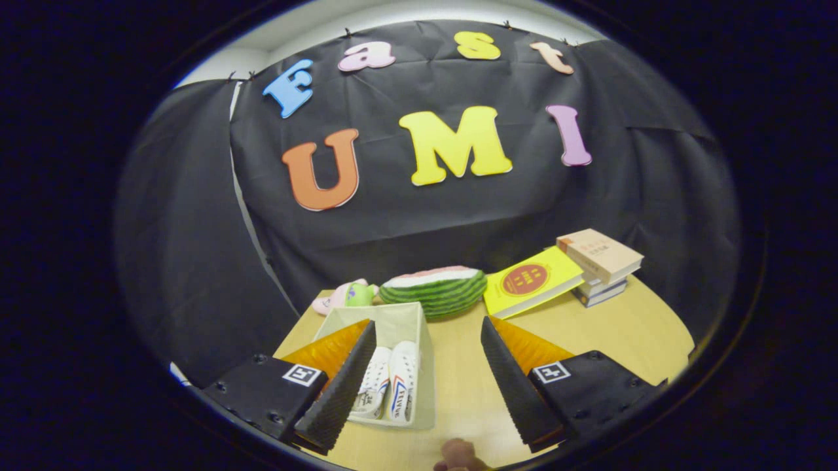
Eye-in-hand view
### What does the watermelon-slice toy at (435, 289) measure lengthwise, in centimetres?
26.8 centimetres

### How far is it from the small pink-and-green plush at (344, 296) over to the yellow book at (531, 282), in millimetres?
501 millimetres

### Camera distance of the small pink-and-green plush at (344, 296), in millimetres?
522 millimetres

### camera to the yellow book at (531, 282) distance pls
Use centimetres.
48.9 centimetres

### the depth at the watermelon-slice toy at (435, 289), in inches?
18.9 inches

